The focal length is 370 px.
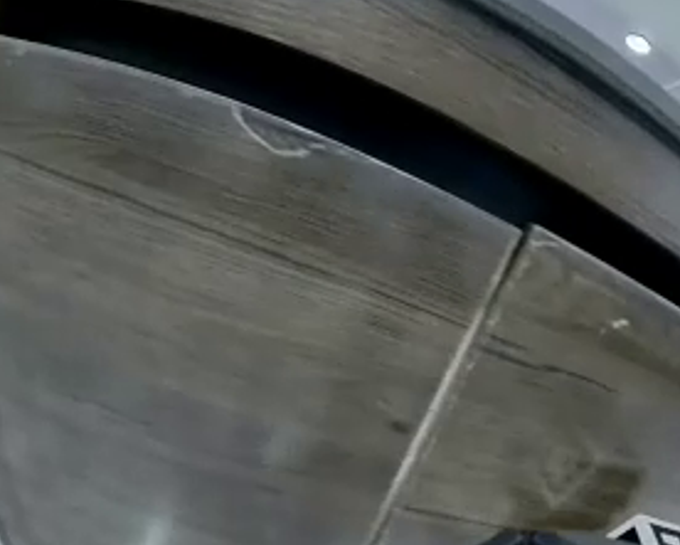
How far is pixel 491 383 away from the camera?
0.615ft

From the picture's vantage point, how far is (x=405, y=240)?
180mm

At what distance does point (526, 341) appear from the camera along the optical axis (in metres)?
0.178

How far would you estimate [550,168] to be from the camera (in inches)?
6.05

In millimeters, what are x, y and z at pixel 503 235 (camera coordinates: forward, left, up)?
(170, -76, 20)

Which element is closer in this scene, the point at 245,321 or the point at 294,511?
the point at 245,321

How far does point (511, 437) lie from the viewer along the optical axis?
0.632 ft

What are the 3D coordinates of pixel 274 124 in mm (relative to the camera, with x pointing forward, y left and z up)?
(181, 32, 66)

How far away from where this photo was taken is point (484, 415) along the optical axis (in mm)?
192

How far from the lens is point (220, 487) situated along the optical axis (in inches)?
9.35

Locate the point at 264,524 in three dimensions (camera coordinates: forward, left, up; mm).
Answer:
(240, 66, -168)

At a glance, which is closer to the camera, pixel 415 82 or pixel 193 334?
pixel 415 82

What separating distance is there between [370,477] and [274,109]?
20.7cm

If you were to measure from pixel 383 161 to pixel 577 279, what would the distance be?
4.48 inches

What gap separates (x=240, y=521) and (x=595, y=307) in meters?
0.275

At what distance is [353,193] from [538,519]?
248mm

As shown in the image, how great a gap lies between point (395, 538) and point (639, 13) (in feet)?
12.027

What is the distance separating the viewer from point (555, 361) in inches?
6.97

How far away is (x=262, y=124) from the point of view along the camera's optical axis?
0.182 m

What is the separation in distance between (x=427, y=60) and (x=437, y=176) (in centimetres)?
5.2

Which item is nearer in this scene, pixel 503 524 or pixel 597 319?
pixel 597 319
